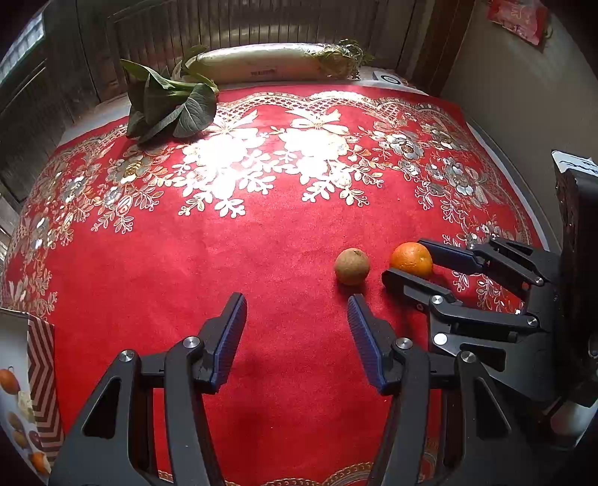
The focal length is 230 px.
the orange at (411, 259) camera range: 14cm
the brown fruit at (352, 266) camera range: 15cm
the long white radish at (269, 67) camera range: 28cm
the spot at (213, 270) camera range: 16cm
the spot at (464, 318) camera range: 9cm
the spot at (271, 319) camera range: 15cm
